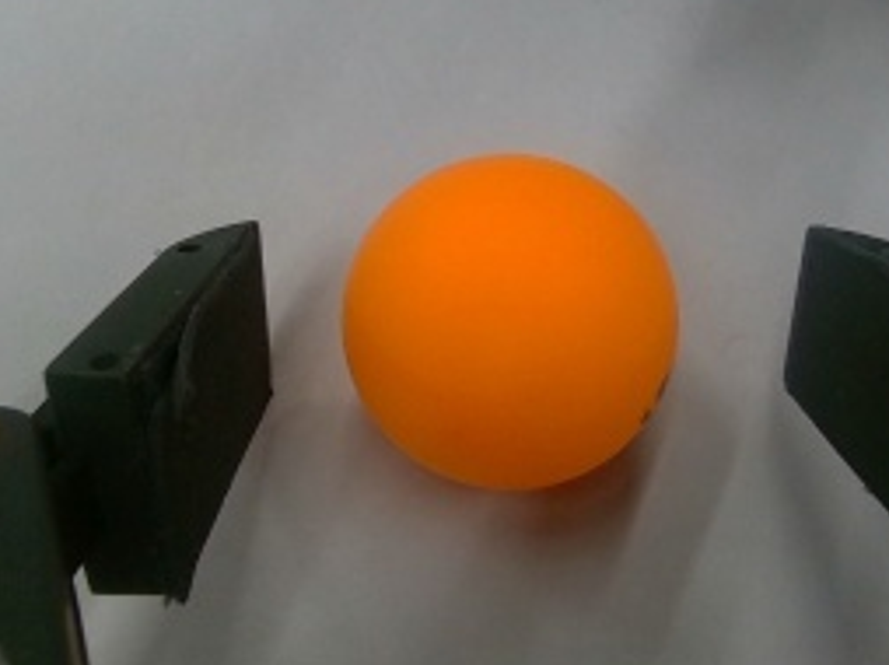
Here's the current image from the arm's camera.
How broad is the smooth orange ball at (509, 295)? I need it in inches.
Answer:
1.5
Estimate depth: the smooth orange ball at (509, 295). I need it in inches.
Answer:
3.0
